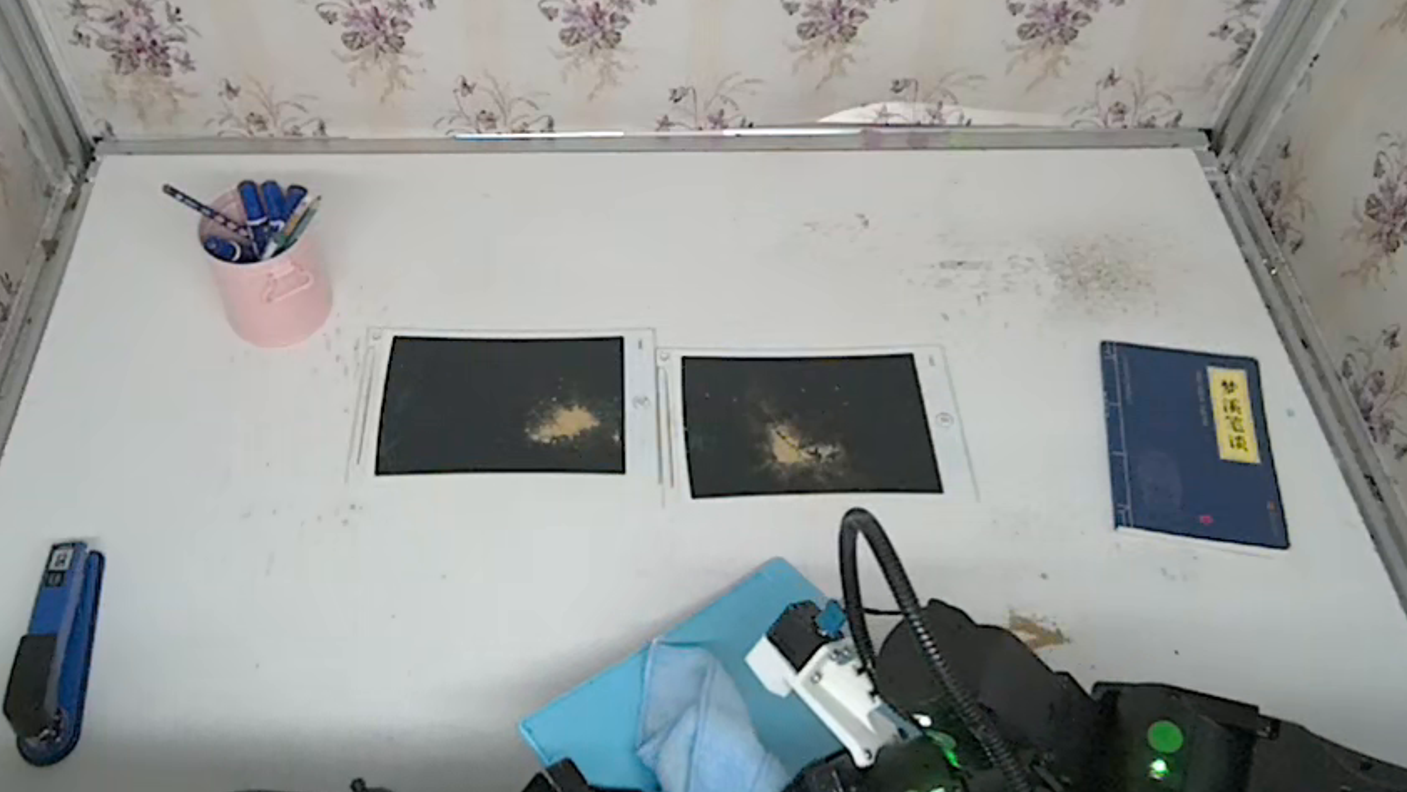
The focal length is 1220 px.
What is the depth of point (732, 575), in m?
0.94
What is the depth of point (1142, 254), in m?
1.15
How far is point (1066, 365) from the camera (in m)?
1.07
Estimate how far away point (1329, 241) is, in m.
1.14
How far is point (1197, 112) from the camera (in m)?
1.27
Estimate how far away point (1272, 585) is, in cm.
93.9
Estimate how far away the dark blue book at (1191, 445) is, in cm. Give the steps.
Endpoints: (1108, 445), (1274, 445)
Real size: about 13.5 cm
Apparent size = 1274 - 1108 = 166 px
Distance = focal length * real size / apparent size = 1220 * 13.5 / 166 = 99.2 cm
